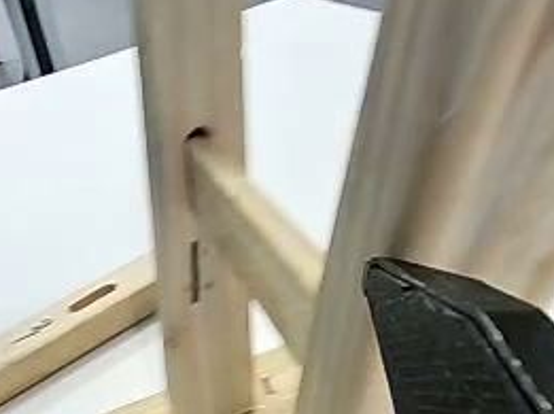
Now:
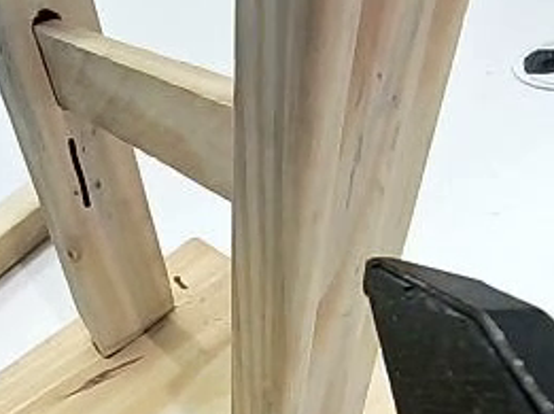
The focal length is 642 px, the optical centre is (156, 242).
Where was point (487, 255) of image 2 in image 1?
out of view
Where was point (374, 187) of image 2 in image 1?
out of view
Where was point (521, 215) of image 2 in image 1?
out of view
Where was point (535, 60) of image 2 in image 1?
out of view
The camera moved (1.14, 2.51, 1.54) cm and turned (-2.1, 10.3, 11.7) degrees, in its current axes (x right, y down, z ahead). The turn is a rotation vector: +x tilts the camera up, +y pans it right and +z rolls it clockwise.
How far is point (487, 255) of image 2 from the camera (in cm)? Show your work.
In image 1: out of view, so can't triangulate
Estimated depth ~ 27.5 cm
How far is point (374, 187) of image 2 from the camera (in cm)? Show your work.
In image 1: out of view, so can't triangulate
Estimated depth ~ 11.0 cm
